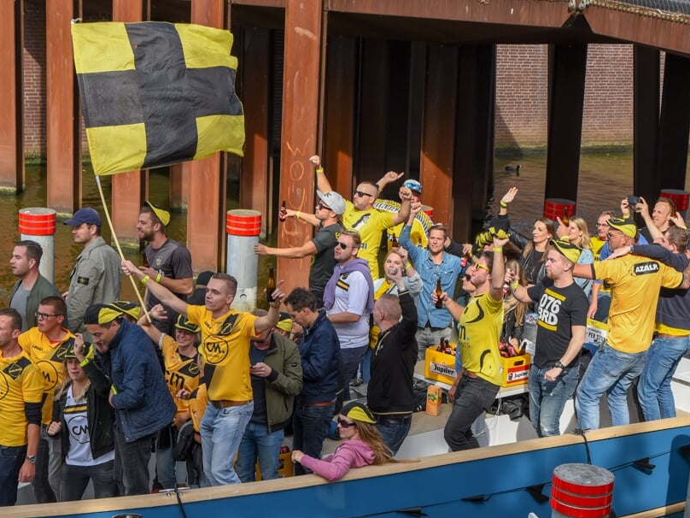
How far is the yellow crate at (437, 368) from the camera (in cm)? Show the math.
Endpoints: (436, 346), (436, 382)
Real size: about 29.4 cm
Size in pixels = 382 - 346 = 36 px
Focal length: about 1250 px
Depth = focal length * real size / size in pixels = 1250 * 29.4 / 36 = 1020.8 cm
